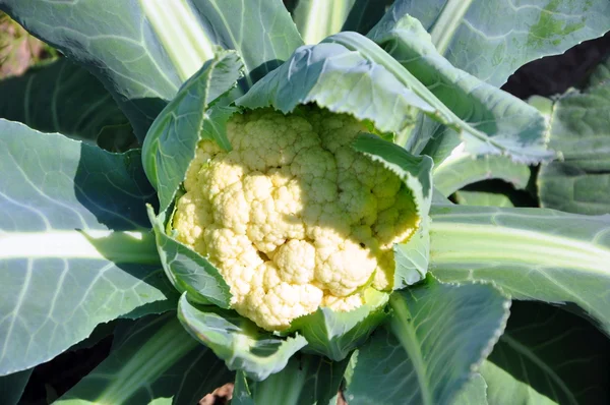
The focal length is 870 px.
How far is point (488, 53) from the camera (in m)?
0.699
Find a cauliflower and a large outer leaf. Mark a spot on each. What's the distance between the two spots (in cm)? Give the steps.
Cauliflower: at (293, 215), depth: about 60.9 cm
Large outer leaf: at (386, 95), depth: about 53.3 cm
Difference across the image: about 9.4 cm
Depth difference = 60.9 - 53.3 = 7.6 cm
Straight-line distance = sqrt(difference across the image^2 + depth difference^2) = sqrt(9.4^2 + 7.6^2) = 12.1 cm
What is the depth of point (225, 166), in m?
0.628
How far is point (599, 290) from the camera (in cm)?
63.8
